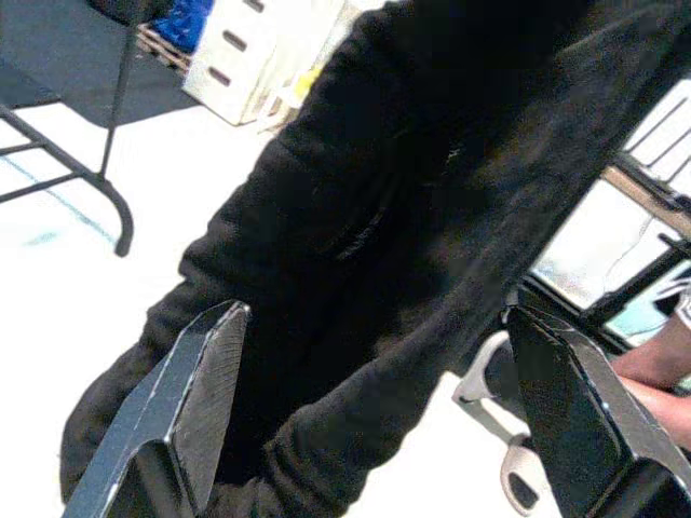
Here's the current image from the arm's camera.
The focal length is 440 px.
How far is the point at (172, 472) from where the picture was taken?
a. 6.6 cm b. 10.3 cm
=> a
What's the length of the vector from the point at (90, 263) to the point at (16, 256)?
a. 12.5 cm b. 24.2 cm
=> a
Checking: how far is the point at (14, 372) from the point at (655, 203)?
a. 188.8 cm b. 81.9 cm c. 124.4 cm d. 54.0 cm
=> c
